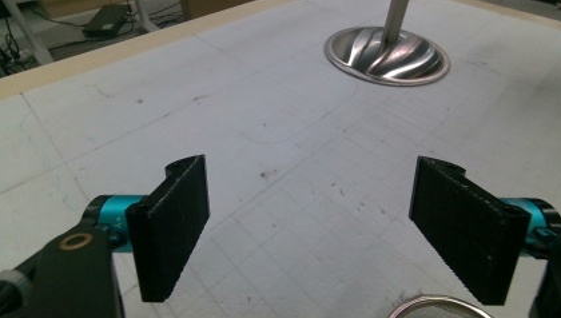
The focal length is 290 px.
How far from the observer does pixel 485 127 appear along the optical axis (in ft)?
0.865

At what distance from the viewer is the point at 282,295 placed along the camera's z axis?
0.161 metres

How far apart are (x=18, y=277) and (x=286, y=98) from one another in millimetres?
250

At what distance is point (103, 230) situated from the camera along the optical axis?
0.242 ft

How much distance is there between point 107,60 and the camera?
1.114 ft

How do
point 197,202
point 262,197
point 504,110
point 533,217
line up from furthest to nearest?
1. point 504,110
2. point 262,197
3. point 197,202
4. point 533,217

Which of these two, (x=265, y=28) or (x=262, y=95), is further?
(x=265, y=28)

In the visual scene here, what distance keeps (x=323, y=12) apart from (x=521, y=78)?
272mm

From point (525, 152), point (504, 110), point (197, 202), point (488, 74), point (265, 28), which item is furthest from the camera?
point (265, 28)

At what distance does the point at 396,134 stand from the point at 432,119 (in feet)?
0.150

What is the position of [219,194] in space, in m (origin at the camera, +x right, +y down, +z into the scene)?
(-0.043, 0.025, 0.208)

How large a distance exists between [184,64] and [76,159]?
0.519 ft

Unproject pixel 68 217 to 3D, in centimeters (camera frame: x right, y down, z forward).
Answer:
(-14.2, 3.9, 19.3)

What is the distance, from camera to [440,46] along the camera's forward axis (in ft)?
1.230

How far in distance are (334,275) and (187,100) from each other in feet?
0.687

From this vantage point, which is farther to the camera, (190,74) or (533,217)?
(190,74)

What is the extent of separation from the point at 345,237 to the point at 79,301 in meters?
0.159

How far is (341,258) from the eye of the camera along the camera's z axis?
17.7cm

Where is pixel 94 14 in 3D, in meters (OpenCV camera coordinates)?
(-1.253, -0.975, 1.941)

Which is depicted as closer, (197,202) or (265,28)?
(197,202)

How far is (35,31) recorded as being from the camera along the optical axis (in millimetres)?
1757

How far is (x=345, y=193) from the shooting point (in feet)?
0.690

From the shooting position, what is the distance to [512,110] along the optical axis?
11.11 inches
